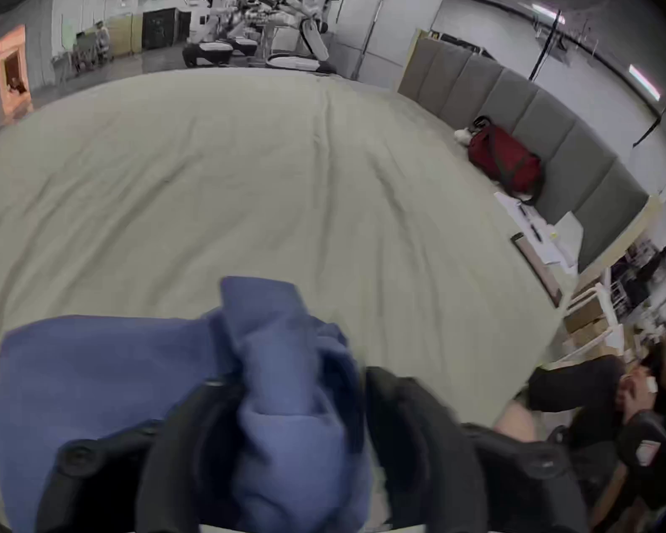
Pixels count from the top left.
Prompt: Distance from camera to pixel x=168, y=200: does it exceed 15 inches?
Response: No

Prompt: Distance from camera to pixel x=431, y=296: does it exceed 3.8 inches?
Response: Yes

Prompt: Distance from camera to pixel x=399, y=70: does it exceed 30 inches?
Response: Yes

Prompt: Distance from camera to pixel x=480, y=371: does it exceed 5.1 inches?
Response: Yes

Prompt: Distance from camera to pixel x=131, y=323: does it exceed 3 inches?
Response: Yes

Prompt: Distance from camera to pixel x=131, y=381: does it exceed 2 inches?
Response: Yes

